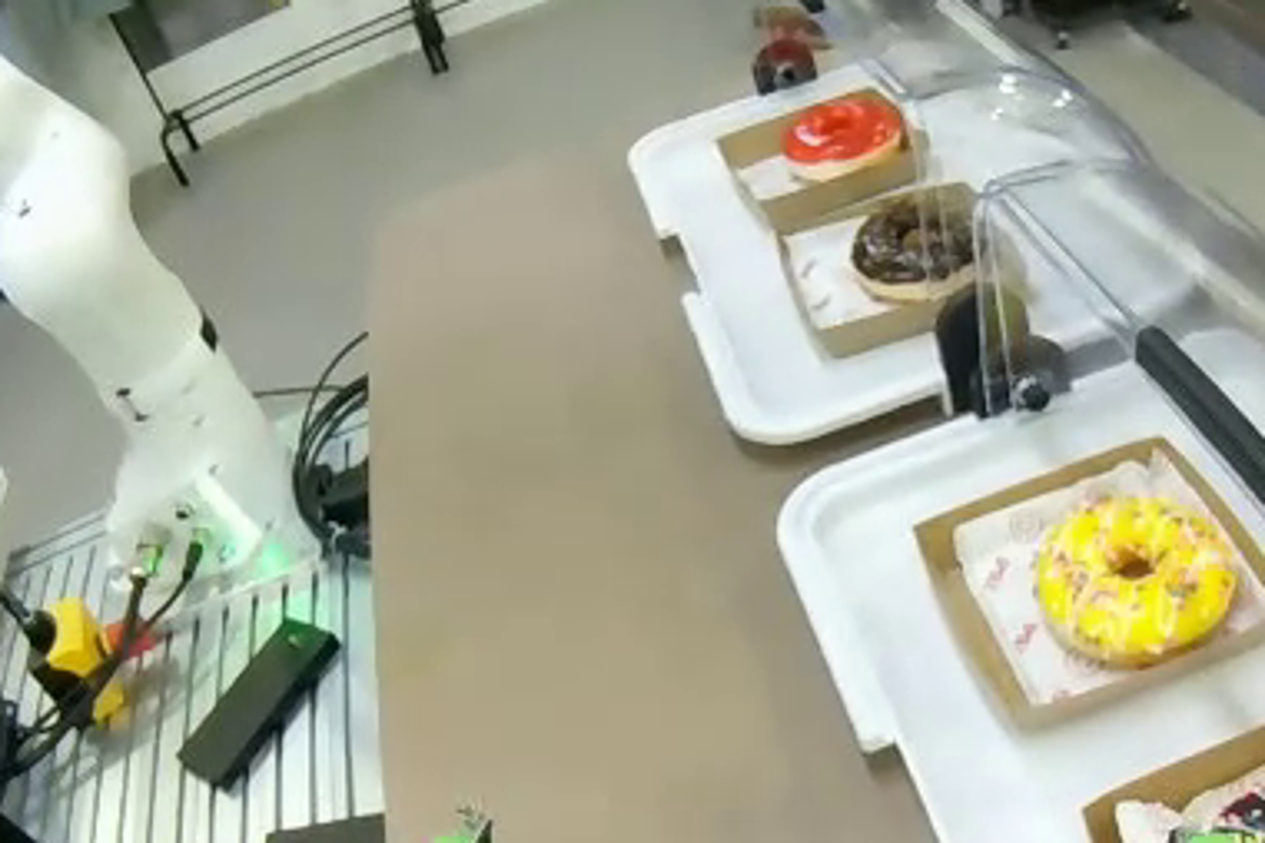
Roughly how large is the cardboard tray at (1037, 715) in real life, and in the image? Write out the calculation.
Physical span ≈ 15.0 cm
Edges: (957, 637), (1240, 522)
Span in pixels = sqrt((1240 - 957)^2 + (637 - 522)^2) = 305 px
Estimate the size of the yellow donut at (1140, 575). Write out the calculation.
Physical span ≈ 9.4 cm
Edges: (1037, 582), (1236, 582)
Span in pixels = 1236 - 1037 = 199 px
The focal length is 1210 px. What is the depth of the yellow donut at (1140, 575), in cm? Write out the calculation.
Depth = focal length * physical span / span in pixels = 1210 * 9.4 / 199 = 57.2 cm
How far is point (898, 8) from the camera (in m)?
0.689
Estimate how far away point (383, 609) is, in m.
0.708
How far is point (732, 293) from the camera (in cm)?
82.4
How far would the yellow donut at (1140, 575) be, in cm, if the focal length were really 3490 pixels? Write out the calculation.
Depth = focal length * physical span / span in pixels = 3490 * 9.4 / 199 = 164.9 cm
